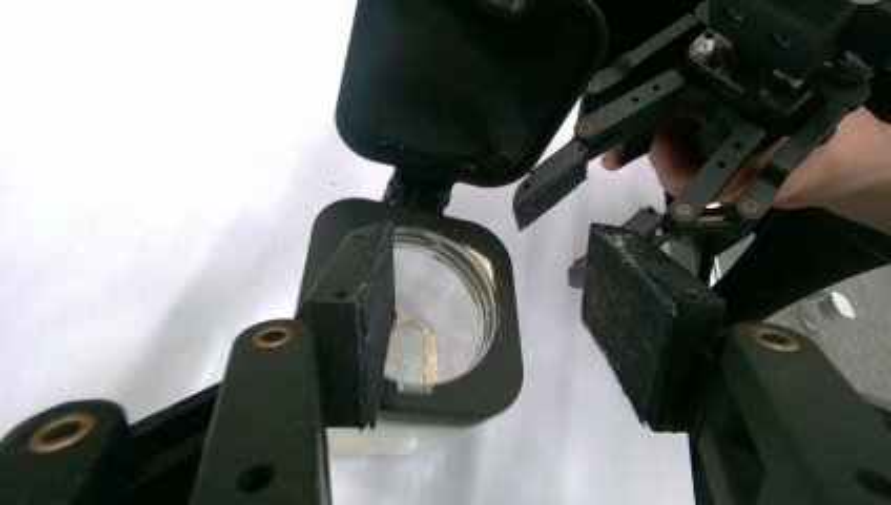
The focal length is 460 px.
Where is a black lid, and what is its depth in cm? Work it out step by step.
Location: (465, 76)
Edges: (341, 92), (578, 92)
Apparent size = 578 − 341 = 237 px
True size ≈ 7.5 cm
Distance from the camera = focal length × true size / apparent size = 460 × 7.5 / 237 = 14.6 cm
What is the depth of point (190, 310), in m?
0.203
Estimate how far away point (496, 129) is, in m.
0.155
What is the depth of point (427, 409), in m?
0.132
